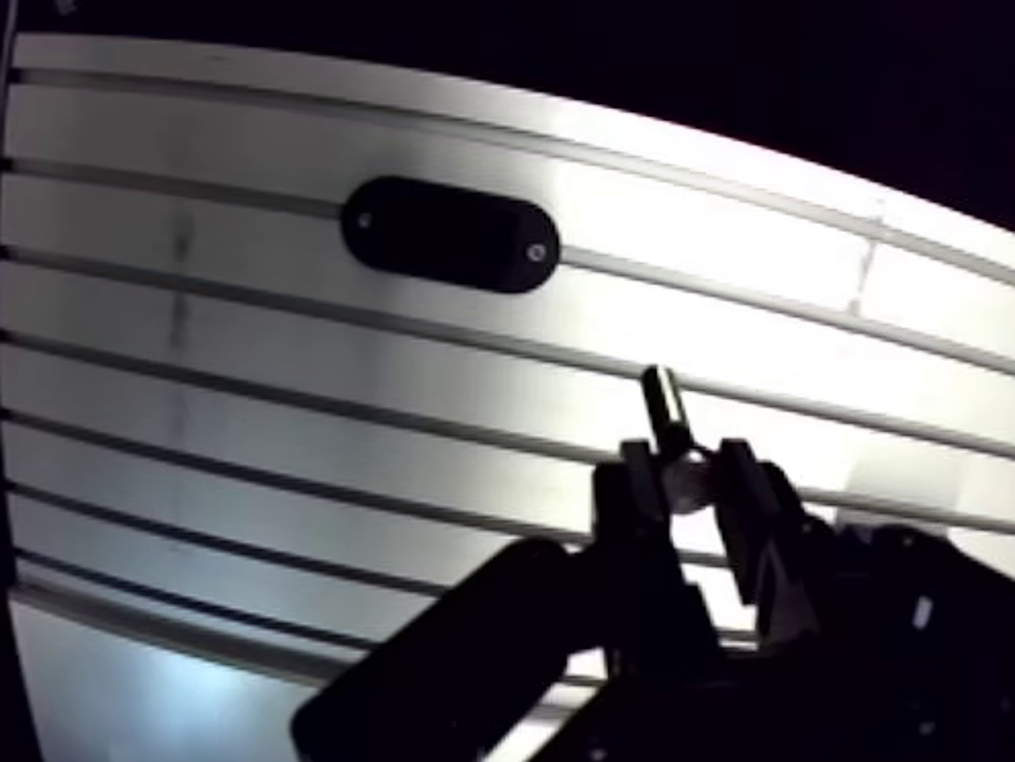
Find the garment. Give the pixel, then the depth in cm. Garment not found
